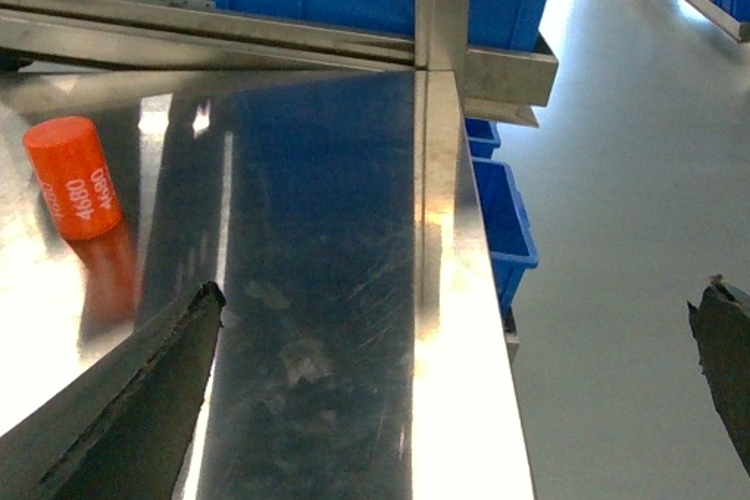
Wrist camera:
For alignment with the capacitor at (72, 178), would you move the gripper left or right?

From what I can see, left.

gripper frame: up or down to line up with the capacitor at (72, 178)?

The gripper should go down.

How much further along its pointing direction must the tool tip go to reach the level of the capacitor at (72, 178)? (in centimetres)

28.0 cm more.

